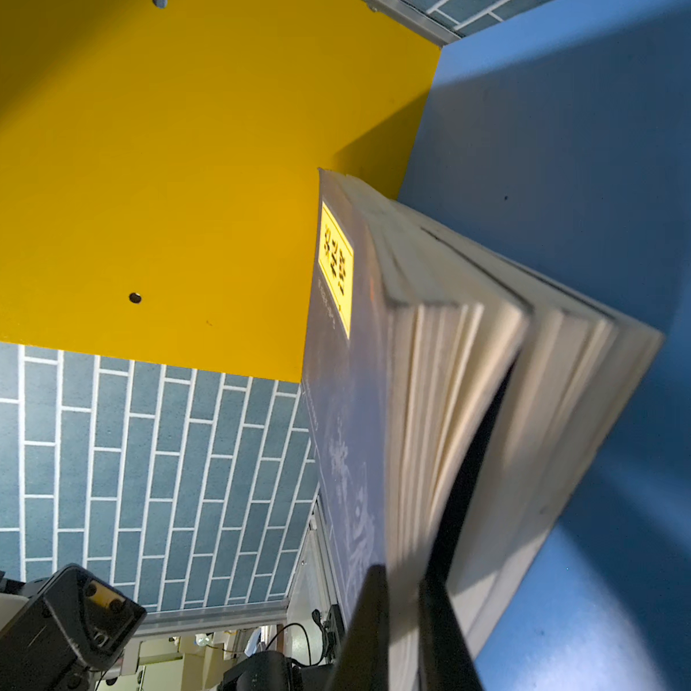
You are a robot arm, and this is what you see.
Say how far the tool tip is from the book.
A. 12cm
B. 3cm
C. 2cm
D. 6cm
D. 6cm
